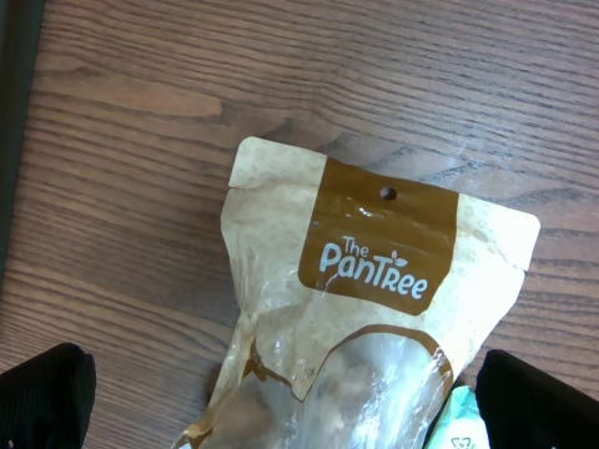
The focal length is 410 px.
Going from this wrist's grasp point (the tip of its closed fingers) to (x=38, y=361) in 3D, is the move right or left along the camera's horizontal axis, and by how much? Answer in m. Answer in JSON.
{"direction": "left", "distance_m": 0.047}

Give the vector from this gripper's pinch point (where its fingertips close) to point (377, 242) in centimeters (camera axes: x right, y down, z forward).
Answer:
(4.0, -2.6, 9.0)

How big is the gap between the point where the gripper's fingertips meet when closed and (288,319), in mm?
88

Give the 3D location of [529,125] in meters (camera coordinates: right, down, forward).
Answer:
(0.112, -0.049, 0.202)

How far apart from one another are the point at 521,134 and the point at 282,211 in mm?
124

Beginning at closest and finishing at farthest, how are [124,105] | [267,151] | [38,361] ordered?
1. [38,361]
2. [267,151]
3. [124,105]

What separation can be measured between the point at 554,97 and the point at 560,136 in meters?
0.019

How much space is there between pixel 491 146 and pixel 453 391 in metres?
0.125

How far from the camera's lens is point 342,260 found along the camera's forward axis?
0.597 ft

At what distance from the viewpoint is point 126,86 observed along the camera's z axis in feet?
0.717

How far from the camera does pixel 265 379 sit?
187 millimetres

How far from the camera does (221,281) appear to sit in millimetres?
228

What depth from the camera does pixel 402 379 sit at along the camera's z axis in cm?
20.2

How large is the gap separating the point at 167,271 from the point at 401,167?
14.1 cm

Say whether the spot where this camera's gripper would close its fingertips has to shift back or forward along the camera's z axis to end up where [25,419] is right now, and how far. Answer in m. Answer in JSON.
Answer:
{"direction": "back", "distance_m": 0.022}

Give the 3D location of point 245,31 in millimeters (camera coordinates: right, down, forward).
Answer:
(-28, -100, 209)

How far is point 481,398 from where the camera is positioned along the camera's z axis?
0.097 m

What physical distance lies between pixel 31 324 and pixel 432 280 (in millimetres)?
237

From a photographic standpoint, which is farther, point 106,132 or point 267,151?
point 106,132

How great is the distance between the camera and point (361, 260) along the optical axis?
183mm

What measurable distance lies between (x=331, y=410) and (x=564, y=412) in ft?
0.424

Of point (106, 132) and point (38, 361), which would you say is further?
point (106, 132)

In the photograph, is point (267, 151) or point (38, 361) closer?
point (38, 361)

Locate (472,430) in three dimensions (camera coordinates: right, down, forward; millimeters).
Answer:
(87, 104, 205)

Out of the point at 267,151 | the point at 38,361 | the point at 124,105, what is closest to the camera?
the point at 38,361

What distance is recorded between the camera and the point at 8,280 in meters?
0.240

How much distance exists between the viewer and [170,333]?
23.5cm
